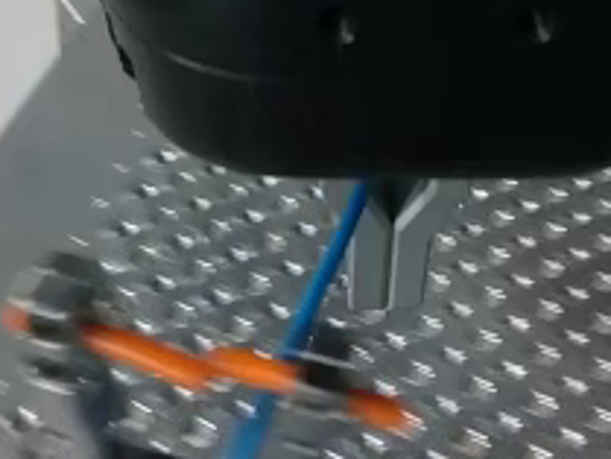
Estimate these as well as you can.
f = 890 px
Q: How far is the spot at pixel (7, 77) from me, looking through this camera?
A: 382mm
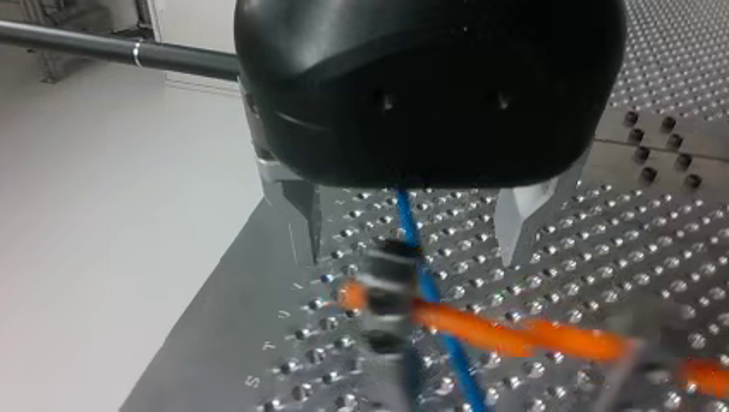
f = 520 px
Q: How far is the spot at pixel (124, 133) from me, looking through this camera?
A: 1713mm
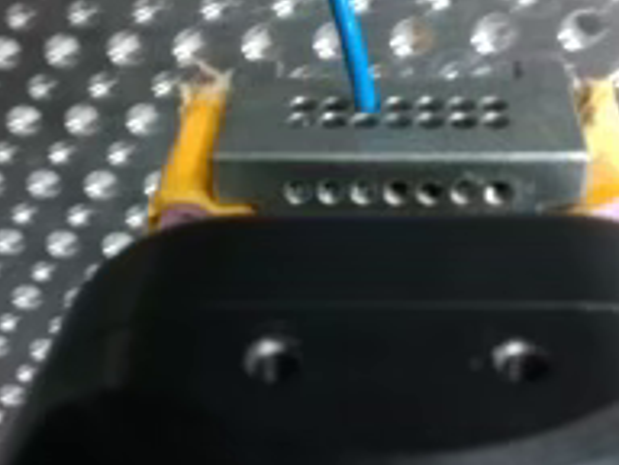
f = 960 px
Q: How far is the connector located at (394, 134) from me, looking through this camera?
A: 126mm
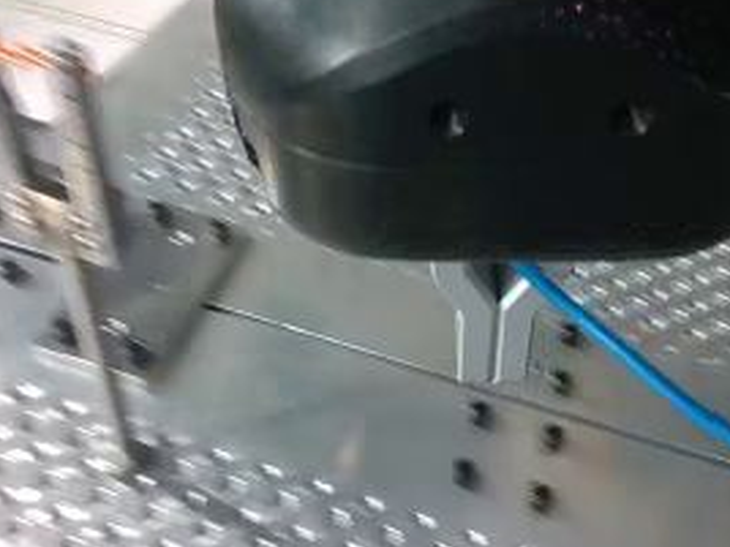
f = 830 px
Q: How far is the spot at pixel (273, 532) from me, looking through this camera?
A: 295mm
